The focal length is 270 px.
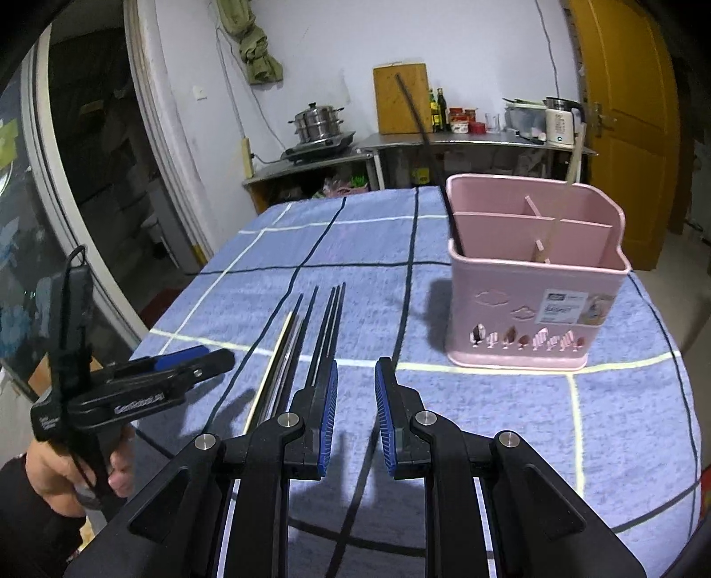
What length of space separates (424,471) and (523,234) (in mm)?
188

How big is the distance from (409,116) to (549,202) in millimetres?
1430

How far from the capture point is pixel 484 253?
200 mm

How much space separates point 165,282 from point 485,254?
265.0cm

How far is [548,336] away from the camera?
0.179 meters

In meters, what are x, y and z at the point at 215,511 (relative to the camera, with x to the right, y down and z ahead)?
(-0.034, 0.053, 0.046)

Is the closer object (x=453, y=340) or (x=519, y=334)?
(x=519, y=334)

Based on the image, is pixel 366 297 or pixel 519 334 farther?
pixel 366 297

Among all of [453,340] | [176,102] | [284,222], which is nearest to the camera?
[453,340]

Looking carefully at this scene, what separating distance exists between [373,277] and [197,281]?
33.9cm

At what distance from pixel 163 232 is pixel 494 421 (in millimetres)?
2306

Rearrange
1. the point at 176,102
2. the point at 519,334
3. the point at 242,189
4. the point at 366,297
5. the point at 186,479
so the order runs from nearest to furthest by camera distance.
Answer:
the point at 186,479 < the point at 519,334 < the point at 366,297 < the point at 176,102 < the point at 242,189

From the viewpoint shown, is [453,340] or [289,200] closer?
[453,340]

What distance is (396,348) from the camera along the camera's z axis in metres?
0.259

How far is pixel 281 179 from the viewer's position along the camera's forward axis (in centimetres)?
145.7

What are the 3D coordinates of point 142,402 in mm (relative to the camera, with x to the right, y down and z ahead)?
(-125, 61, 118)

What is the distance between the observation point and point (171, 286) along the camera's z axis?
79.20 inches

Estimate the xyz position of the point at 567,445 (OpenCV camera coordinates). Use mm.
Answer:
(165, 113, 138)

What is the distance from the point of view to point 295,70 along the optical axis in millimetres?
1241

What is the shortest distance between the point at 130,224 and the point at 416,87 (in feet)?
10.799

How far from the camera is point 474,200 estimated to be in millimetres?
220

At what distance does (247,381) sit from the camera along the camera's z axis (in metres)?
0.263

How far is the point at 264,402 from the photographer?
239 millimetres
